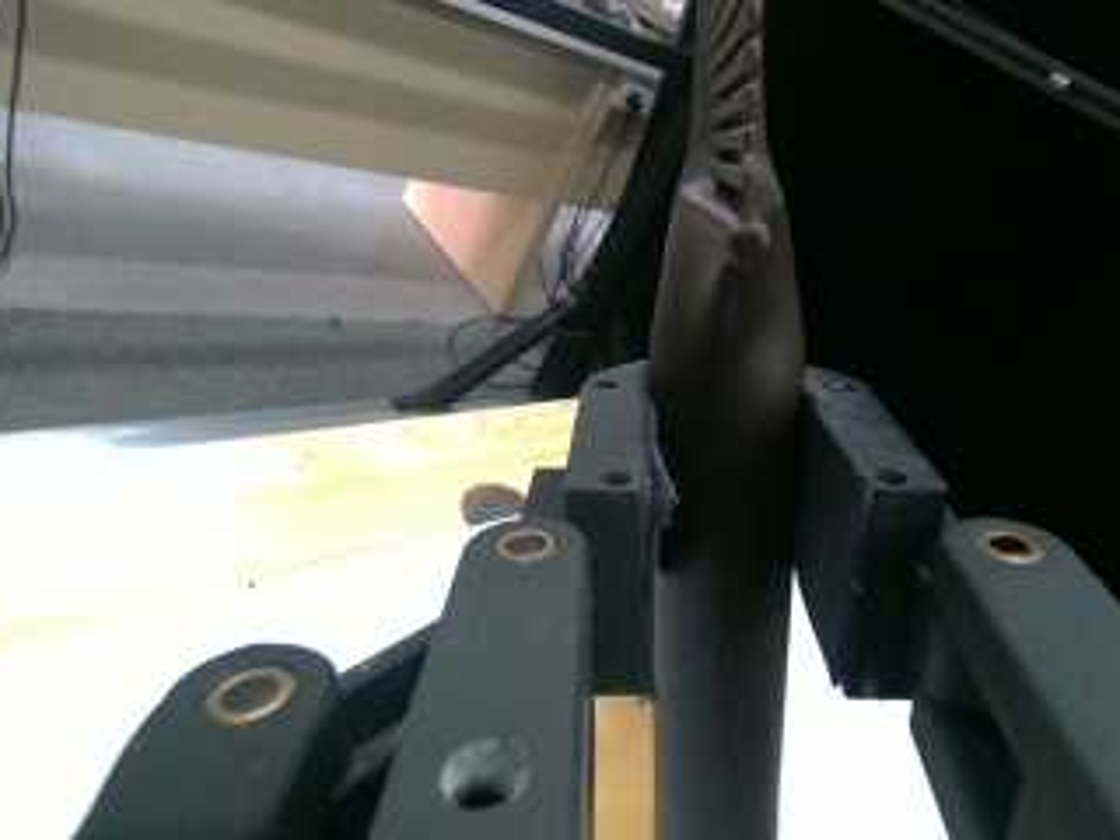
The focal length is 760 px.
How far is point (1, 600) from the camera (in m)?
0.275
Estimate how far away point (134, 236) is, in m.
1.519
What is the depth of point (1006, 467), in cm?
112.5
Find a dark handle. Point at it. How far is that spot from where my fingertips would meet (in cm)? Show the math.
Where the fingertips would meet: pixel (708, 434), depth ≈ 11.2 cm
Dark handle: pixel (722, 596), depth ≈ 9.7 cm
Forward = object depth - fingertip depth = 9.7 - 11.2 = -1.5 cm
Right of the fingertips ≈ 0.1 cm
Down from the fingertips ≈ 2.1 cm
Distance = √(forward² + right² + down²) = √((-1.5)² + 0.1² + 2.1²) = 2.6 cm
